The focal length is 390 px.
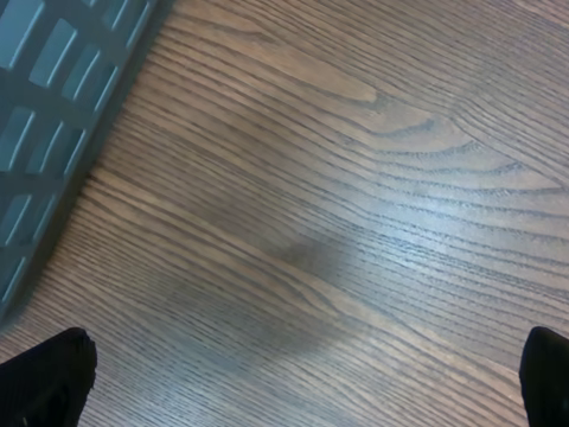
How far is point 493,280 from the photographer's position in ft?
0.774

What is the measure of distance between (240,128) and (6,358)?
20.8 centimetres

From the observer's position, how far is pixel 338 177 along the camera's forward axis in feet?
0.787

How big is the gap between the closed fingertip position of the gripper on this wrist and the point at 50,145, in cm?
14.9

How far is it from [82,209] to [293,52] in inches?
6.50

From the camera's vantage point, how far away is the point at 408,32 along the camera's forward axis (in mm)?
238

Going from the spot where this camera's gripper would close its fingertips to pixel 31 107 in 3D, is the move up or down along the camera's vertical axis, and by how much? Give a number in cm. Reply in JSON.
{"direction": "up", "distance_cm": 7.5}

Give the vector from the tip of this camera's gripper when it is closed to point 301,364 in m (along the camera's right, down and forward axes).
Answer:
(0.008, 0.061, 0.146)

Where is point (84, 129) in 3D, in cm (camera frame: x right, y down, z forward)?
(-10.2, -4.3, 20.0)

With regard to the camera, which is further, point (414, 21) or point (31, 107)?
point (414, 21)

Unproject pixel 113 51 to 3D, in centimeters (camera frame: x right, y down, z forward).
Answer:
(-8.2, -7.8, 18.7)

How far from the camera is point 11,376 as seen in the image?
70mm

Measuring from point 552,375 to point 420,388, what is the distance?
187 millimetres

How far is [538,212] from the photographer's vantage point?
23.5 centimetres

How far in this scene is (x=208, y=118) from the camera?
243 mm

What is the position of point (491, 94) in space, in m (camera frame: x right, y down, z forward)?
(0.131, -0.075, 0.236)

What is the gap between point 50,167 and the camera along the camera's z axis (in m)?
0.184

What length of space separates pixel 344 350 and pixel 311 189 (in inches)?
4.07

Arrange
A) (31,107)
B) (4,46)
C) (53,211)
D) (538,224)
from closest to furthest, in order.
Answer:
1. (4,46)
2. (31,107)
3. (53,211)
4. (538,224)

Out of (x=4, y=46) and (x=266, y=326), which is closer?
(x=4, y=46)

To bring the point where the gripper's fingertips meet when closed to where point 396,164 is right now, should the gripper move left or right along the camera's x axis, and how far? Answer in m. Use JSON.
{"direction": "right", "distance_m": 0.067}

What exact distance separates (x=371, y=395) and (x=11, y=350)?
0.756 ft

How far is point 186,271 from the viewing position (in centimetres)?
24.4

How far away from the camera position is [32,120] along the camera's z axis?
0.508 ft

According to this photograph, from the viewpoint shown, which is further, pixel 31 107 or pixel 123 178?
pixel 123 178

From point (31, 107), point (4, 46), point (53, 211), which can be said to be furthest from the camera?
point (53, 211)

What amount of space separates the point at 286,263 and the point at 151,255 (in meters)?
0.085
